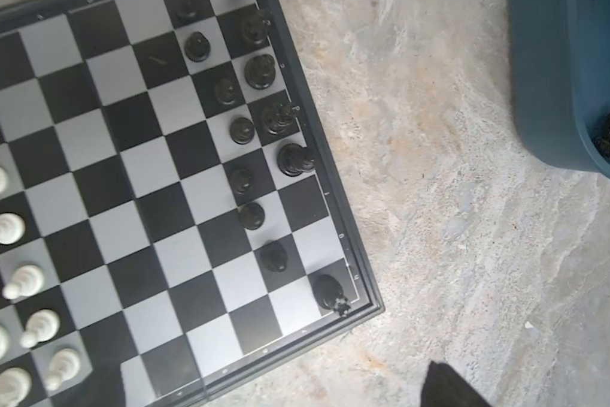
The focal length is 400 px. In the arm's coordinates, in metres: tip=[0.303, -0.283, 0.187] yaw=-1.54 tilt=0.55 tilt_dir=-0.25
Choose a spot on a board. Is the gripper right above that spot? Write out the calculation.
Board: at (122, 175)
Spot straight below the gripper: (224, 257)
Gap right in the image ≈ -0.062 m
Gap up in the image ≈ 0.048 m
Image right, in the arm's axes = (cos(yaw), sin(yaw)) = (cos(-1.54), sin(-1.54)) = (0.031, -1.000)
Image up, in the arm's axes = (-sin(yaw), cos(yaw)) = (1.000, 0.031)
Move = gap right * image right + gap up * image up = -0.062 * (0.031, -1.000) + 0.048 * (1.000, 0.031) = (0.046, 0.063) m
New position = tip + move = (0.303, -0.283) + (0.046, 0.063) = (0.349, -0.220) m
Length of the move = sqrt(0.046^2 + 0.063^2) = 0.078 m
Lined up (within 0.02 m)? 0.078 >= 0.02, so no
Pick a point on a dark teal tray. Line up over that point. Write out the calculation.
Dark teal tray: at (544, 20)
Spot straight below the gripper: (224, 257)
Gap right in the image ≈ 0.210 m
Gap up in the image ≈ 0.144 m
Image right, in the arm's axes = (cos(yaw), sin(yaw)) = (cos(-1.54), sin(-1.54)) = (0.031, -1.000)
Image up, in the arm's axes = (-sin(yaw), cos(yaw)) = (1.000, 0.031)
Move = gap right * image right + gap up * image up = 0.210 * (0.031, -1.000) + 0.144 * (1.000, 0.031) = (0.151, -0.206) m
New position = tip + move = (0.303, -0.283) + (0.151, -0.206) = (0.454, -0.489) m
Length of the move = sqrt(0.151^2 + (-0.206)^2) = 0.255 m
Lined up to begin with (within 0.02 m)? 0.255 >= 0.02, so no
